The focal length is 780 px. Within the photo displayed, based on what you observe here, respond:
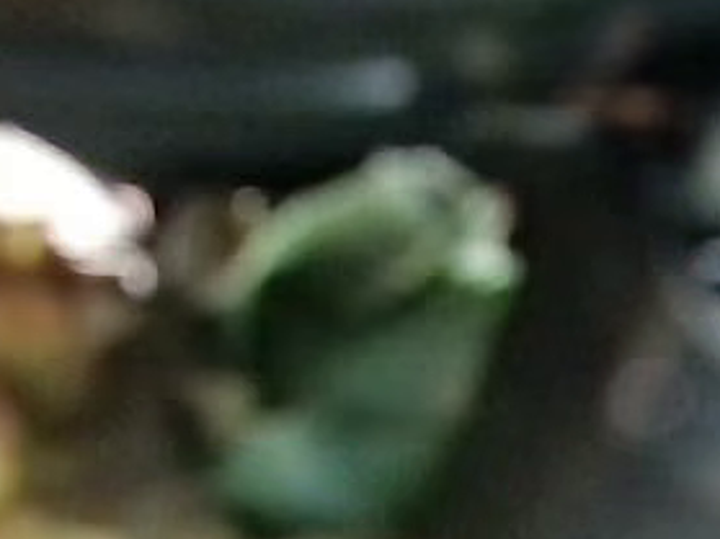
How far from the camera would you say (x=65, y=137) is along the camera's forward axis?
67 millimetres

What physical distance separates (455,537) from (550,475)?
17mm

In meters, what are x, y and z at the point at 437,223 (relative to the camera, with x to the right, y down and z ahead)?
(0.008, -0.004, 0.081)

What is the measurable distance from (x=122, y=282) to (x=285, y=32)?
52 mm

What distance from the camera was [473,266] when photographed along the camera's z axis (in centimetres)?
8.1

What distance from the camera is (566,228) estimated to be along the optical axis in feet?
0.204

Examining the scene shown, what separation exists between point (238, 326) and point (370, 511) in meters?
0.026

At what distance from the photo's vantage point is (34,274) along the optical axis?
99 millimetres

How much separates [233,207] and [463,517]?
4.0 cm

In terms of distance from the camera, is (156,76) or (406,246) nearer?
(156,76)

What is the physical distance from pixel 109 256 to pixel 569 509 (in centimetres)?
6.7

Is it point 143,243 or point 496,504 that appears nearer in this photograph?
point 496,504

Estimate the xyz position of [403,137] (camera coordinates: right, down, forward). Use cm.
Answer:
(0.4, -1.0, 6.8)

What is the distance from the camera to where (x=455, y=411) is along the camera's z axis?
0.078 meters

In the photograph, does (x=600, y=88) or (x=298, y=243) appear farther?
(x=298, y=243)

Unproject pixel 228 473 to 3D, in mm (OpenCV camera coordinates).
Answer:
(-15, 23, 86)

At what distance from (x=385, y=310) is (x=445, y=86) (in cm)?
3.0

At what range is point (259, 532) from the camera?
0.281ft

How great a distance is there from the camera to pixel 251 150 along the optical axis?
6.9 cm

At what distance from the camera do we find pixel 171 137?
6.7 centimetres

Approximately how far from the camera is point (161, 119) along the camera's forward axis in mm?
64
